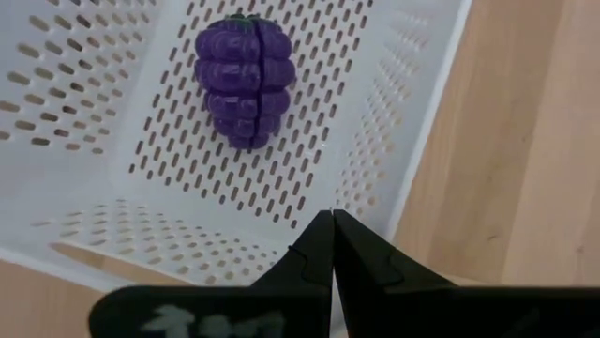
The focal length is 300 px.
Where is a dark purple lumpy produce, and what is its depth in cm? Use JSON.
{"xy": [245, 69], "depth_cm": 13.4}
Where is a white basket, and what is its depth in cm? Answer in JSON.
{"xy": [129, 186], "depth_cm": 16.1}
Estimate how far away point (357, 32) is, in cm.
17.8
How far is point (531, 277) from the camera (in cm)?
18.3
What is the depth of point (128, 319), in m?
0.034
